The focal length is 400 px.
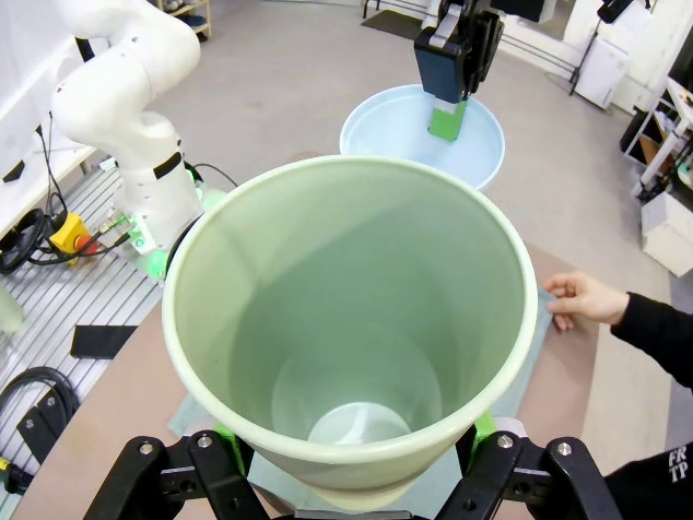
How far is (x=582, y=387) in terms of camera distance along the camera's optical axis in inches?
18.70

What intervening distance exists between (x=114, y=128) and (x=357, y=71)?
2477mm

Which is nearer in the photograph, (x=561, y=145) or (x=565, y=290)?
(x=565, y=290)

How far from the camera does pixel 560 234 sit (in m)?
1.85

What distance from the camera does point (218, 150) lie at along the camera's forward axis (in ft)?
6.55

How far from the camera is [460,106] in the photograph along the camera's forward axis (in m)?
0.26

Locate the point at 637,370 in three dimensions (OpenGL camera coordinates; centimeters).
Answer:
(133.4, -50.0, -141.9)

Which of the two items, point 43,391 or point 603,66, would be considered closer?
point 43,391

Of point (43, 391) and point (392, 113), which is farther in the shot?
point (43, 391)

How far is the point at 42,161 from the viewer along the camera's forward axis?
757 mm

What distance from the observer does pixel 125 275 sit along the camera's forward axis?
0.67 m

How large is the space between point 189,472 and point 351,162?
96 mm

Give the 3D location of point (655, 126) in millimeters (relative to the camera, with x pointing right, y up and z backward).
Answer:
(2250, 997, -2153)

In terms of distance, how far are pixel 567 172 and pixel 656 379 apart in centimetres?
135.9

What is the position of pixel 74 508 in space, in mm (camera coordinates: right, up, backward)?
(-324, -291, -321)

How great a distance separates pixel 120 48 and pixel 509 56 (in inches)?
143.86

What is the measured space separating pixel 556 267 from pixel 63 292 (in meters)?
0.91

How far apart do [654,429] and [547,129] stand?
6.735 feet

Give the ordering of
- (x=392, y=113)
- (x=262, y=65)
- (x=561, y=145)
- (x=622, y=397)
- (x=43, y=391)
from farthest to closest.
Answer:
(x=262, y=65)
(x=561, y=145)
(x=622, y=397)
(x=43, y=391)
(x=392, y=113)

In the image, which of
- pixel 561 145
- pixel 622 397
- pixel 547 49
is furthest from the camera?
pixel 547 49

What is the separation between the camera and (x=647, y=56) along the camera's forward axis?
2426 mm

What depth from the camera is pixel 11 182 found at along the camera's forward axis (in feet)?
2.33

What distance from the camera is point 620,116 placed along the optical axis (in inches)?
112.02
